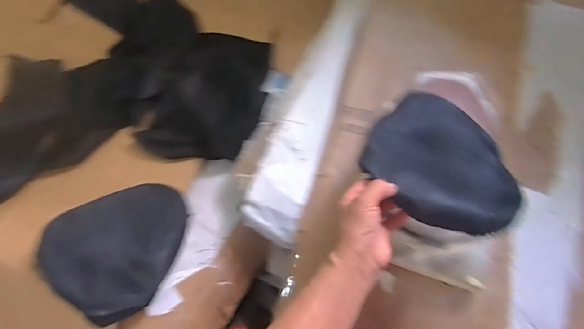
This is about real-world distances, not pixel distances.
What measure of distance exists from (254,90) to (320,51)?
18.4cm

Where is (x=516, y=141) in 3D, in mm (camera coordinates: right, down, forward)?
(453, -47, 726)

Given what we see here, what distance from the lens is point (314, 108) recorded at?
30.72 inches

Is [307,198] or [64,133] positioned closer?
[307,198]

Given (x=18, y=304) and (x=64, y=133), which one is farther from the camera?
(x=64, y=133)

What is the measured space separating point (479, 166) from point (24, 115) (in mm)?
936

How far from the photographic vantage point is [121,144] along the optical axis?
31.77 inches

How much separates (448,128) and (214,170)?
1.609ft

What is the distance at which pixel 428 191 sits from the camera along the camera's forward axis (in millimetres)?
452

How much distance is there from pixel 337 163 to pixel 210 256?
13.28 inches

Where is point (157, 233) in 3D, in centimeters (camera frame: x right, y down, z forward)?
(-28.5, 14.4, 75.7)

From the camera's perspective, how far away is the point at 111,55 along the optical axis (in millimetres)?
890

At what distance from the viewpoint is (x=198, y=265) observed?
76.0 centimetres

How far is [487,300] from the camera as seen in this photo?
2.007 ft

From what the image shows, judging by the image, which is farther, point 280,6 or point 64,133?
point 280,6

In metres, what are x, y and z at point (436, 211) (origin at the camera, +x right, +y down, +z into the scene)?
(0.177, 0.058, 0.441)

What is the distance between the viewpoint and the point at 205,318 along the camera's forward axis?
0.745m

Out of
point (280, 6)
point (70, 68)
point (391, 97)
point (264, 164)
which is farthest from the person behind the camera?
point (280, 6)

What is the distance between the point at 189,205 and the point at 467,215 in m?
0.567

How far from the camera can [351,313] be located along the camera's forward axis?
366 millimetres

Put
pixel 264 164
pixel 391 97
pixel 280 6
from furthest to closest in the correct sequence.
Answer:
pixel 280 6
pixel 264 164
pixel 391 97

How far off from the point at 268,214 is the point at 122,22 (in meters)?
0.670

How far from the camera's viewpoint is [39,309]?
72.9cm
